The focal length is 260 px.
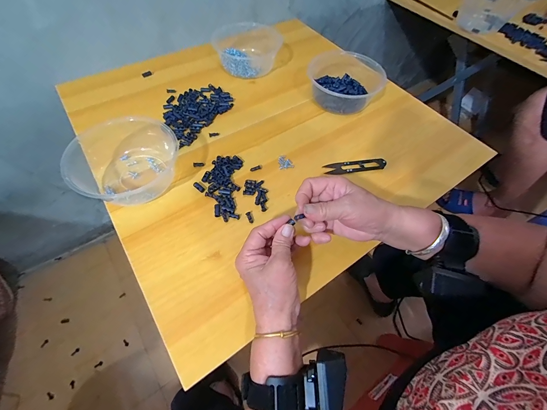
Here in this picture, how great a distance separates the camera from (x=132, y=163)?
0.40m

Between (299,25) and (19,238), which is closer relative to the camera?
(299,25)

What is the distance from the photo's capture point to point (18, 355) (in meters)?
0.67

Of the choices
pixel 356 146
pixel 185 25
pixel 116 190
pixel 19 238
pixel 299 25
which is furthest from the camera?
pixel 19 238

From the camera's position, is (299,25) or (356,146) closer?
(356,146)

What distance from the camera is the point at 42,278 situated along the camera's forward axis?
0.76 metres

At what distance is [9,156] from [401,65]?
4.543 feet

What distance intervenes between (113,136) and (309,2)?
581 mm

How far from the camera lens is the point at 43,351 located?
67.3 cm

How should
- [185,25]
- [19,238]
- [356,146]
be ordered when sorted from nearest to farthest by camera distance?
1. [356,146]
2. [185,25]
3. [19,238]

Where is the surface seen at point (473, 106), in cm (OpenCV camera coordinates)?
(83.4, -41.1, 106.4)

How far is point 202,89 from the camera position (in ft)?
1.61

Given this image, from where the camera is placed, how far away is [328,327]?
2.404 ft

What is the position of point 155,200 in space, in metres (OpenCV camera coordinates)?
(-0.170, -0.007, 0.366)

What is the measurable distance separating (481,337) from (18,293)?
1066mm

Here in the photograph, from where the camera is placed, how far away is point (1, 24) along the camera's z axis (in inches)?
15.65

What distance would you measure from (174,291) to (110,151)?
264 millimetres

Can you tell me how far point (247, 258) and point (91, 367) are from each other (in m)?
0.69

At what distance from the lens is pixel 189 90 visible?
1.594 ft

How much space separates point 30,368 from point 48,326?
9.8 centimetres

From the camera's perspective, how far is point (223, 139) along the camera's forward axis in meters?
0.43

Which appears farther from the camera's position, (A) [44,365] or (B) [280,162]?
(A) [44,365]

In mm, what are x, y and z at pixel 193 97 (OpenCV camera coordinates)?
(-149, -202, 479)
